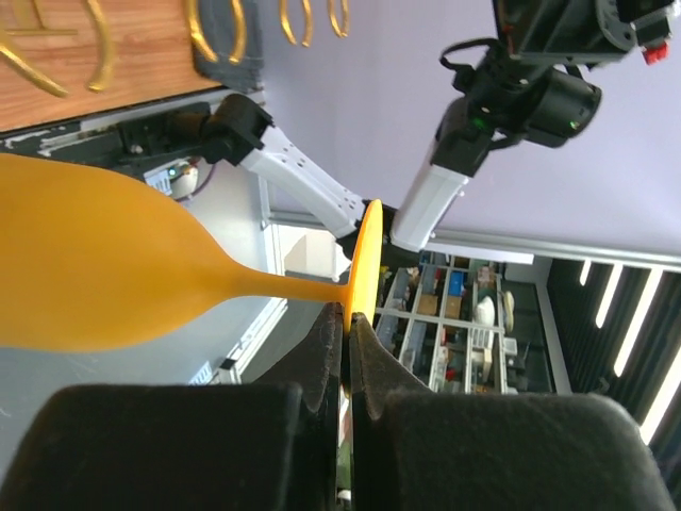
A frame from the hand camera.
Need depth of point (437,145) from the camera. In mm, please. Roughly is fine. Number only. 488
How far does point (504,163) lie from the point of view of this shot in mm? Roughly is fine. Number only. 791
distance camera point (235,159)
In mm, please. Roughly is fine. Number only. 579
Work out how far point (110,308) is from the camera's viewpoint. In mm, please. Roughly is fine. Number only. 145
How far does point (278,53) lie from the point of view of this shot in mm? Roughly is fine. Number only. 819
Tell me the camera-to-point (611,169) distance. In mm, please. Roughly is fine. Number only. 742
